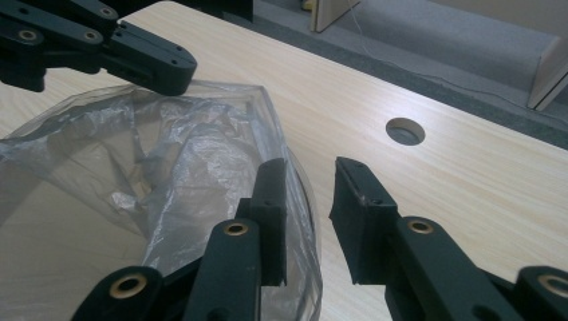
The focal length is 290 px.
Operator: camera-to-pixel (421,30) minus camera-to-pixel (563,225)? Give it in centimeters. Leave out the unit.
Robot: 156.9
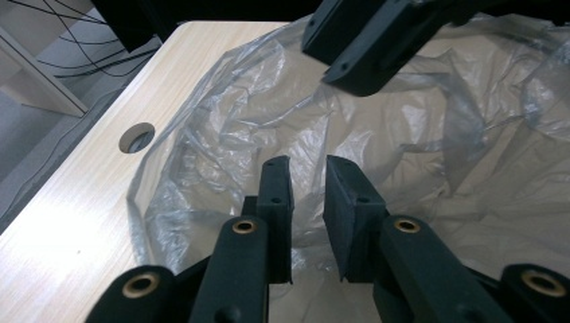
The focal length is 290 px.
Operator: camera-to-pixel (62,65) minus camera-to-pixel (223,30)? Give it in centimeters. Leave out the unit.
Robot: 134.0
